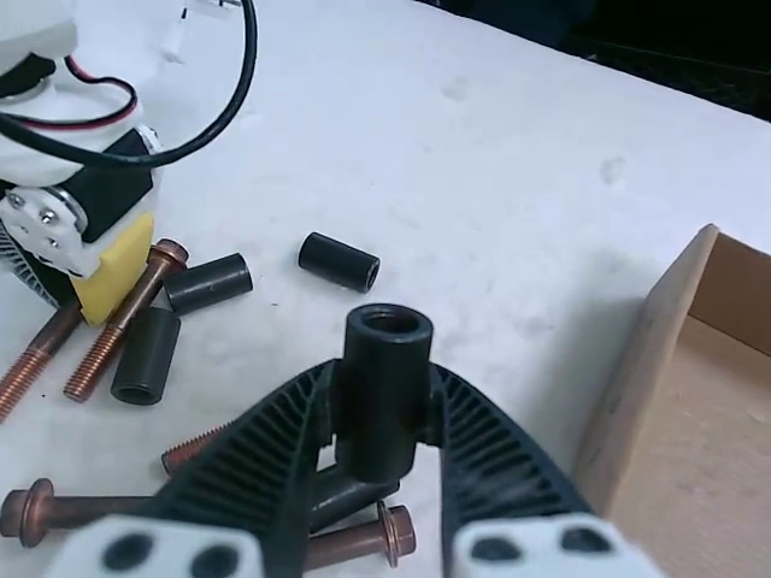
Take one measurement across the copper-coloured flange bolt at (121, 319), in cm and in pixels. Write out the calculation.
Physical size ≈ 7.7 cm
Endpoints: (66, 396), (178, 243)
Size in pixels = √((178 − 66)² + (396 − 243)²) = 190 px
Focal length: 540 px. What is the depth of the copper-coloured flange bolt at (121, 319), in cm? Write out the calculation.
Depth = focal length × physical size ÷ size in pixels = 540 × 7.7 ÷ 190 = 21.9 cm
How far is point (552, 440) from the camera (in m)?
0.22
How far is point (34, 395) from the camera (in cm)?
21.1
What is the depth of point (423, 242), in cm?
28.2
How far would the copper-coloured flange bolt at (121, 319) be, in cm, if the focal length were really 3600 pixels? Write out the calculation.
Depth = focal length × physical size ÷ size in pixels = 3600 × 7.7 ÷ 190 = 145.9 cm
